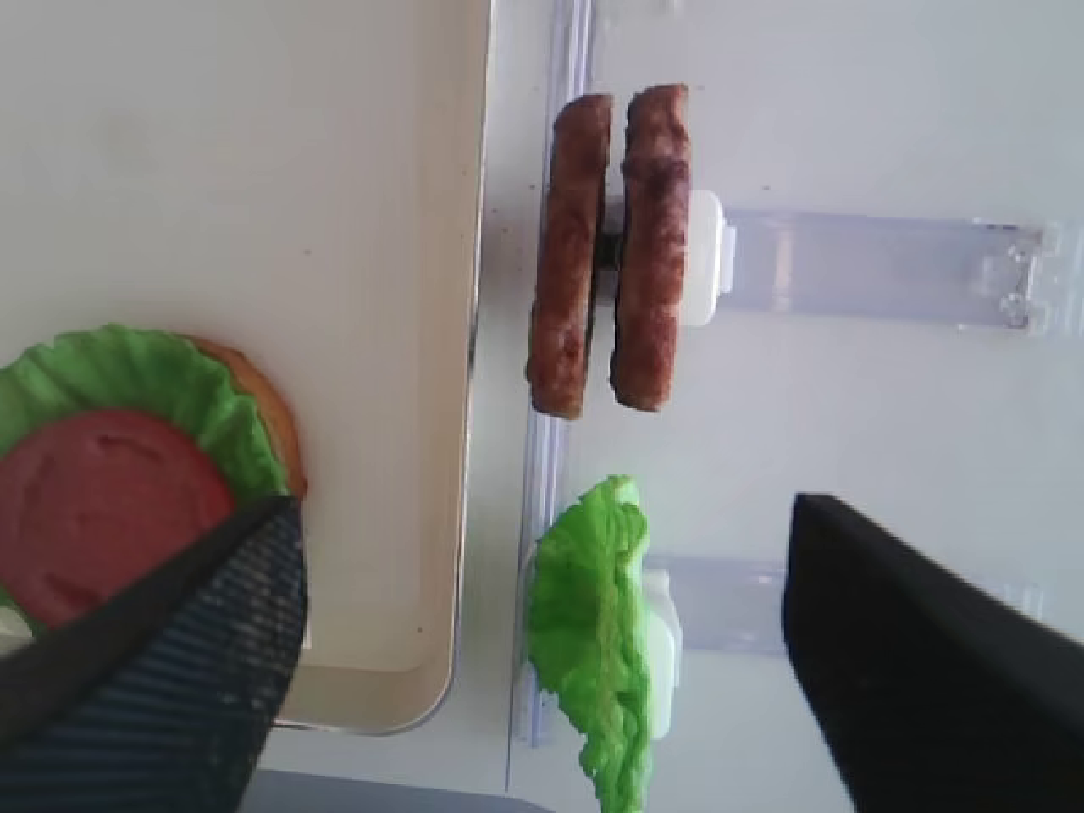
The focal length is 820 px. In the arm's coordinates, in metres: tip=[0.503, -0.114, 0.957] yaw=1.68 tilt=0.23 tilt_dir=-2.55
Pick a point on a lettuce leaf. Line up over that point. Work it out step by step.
Lettuce leaf: pixel (585, 613)
Spot straight below the gripper: (580, 411)
Error right in the image ≈ 0.000 m
Error up in the image ≈ -0.086 m
Image right, in the arm's axes = (cos(yaw), sin(yaw)) = (cos(1.68), sin(1.68)) = (-0.109, 0.994)
Image up, in the arm's axes = (-sin(yaw), cos(yaw)) = (-0.994, -0.109)
Move = error right × image right + error up × image up = 0.000 × (-0.109, 0.994) + (-0.086) × (-0.994, -0.109) = (0.085, 0.009) m
Target = tip + move = (0.503, -0.114) + (0.085, 0.009) = (0.588, -0.105) m
Distance to move = √(0.085² + 0.009²) = 0.085 m
Already lined up (within 0.02 m)? 0.085 ≥ 0.02, so no
